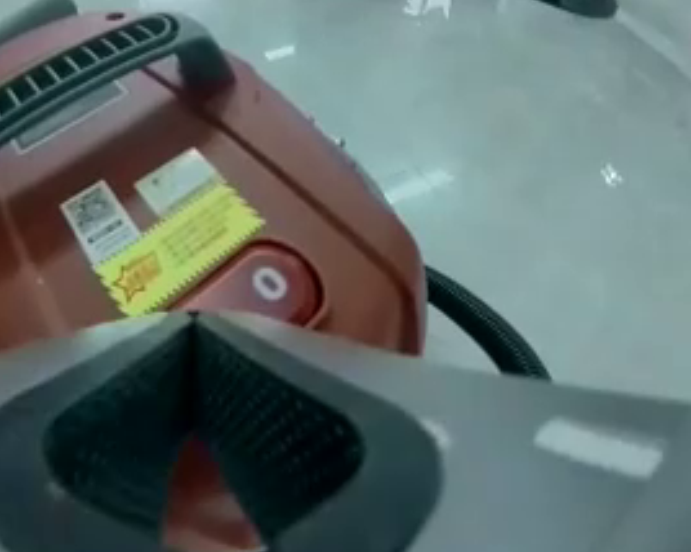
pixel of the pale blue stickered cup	no pale blue stickered cup in view
